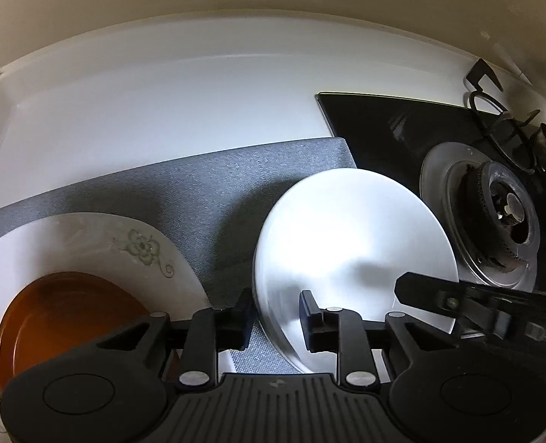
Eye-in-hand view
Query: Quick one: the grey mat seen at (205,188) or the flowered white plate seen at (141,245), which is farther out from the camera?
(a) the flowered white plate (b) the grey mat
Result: b
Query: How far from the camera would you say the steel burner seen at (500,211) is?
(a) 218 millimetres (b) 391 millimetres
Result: a
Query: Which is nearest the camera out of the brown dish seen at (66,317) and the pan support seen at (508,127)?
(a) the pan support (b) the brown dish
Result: b
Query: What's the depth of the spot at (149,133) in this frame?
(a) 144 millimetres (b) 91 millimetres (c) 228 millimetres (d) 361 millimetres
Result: c
